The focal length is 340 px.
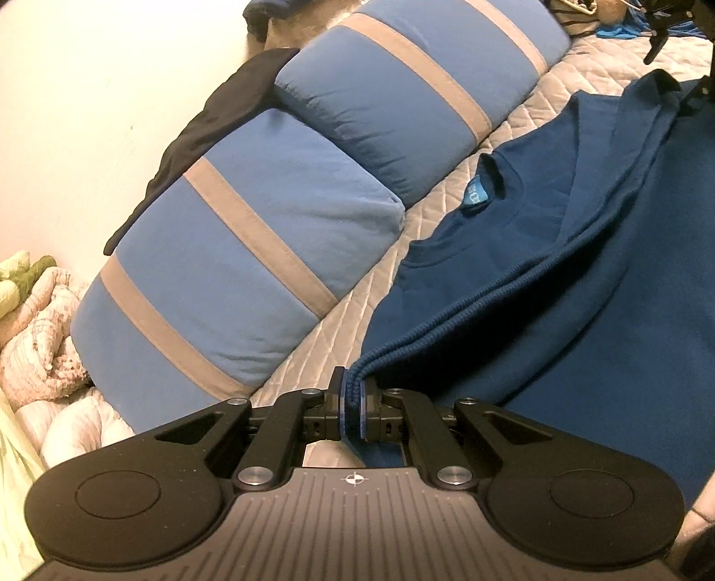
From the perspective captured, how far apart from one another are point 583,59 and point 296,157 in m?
0.578

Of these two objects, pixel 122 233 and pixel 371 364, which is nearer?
pixel 371 364

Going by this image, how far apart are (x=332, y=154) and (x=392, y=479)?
1.617 feet

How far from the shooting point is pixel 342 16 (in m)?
0.515

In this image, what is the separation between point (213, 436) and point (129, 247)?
0.493 m

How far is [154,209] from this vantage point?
444 mm

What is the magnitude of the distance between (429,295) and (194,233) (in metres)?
0.339

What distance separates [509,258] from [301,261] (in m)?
0.286

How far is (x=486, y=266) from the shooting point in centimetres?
30.8

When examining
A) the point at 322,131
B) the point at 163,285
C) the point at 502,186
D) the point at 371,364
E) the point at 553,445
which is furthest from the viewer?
the point at 322,131

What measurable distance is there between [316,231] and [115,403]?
0.431m

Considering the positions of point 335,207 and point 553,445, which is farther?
point 335,207

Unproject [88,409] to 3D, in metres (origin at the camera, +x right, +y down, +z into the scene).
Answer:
(-0.417, 0.181, 0.370)

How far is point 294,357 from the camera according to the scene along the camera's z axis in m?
0.502

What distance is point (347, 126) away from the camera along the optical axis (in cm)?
47.5

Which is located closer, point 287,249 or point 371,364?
point 371,364

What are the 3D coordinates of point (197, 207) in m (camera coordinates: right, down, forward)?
(-0.237, -0.124, 0.447)

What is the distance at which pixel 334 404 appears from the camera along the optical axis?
0.105 m

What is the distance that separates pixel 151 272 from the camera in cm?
43.2

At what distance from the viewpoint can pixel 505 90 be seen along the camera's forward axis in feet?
1.566

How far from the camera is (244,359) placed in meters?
0.468

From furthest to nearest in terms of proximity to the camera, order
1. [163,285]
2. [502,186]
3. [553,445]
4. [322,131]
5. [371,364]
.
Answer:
[322,131] > [163,285] > [502,186] > [371,364] > [553,445]

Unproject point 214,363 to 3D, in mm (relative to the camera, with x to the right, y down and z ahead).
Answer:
(-210, 106, 453)
